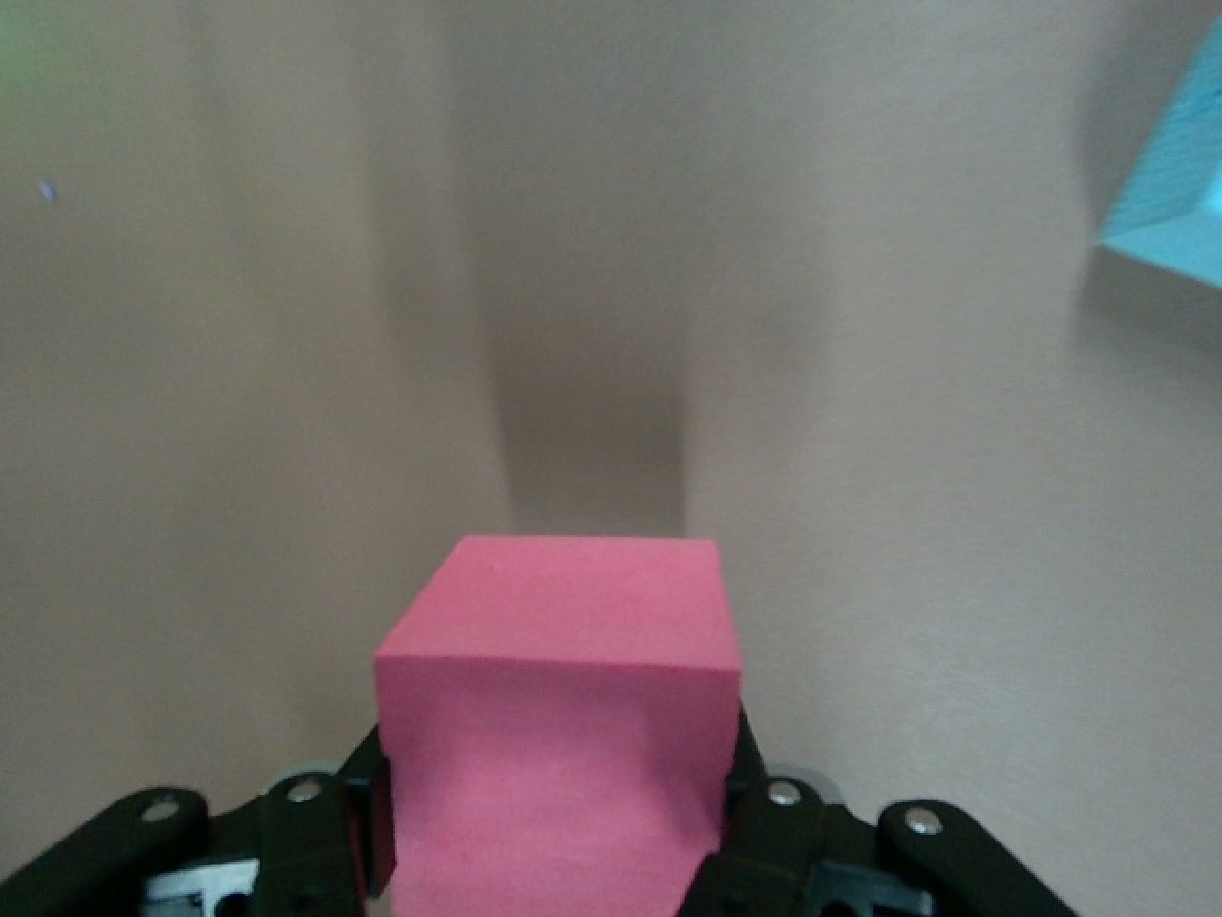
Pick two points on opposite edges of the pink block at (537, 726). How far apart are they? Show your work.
Physical size ≈ 5.9 cm
Opposite edges: (380, 726), (736, 726)
Size in pixels = 736 − 380 = 356 px
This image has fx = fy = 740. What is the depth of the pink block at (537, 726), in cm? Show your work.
Distance from the camera = focal length × physical size / size in pixels = 740 × 5.9 / 356 = 12.3 cm
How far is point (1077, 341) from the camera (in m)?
0.21
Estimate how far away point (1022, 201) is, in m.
0.21
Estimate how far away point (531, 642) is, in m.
0.12
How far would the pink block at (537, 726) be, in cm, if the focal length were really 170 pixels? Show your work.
Distance from the camera = focal length × physical size / size in pixels = 170 × 5.9 / 356 = 2.8 cm
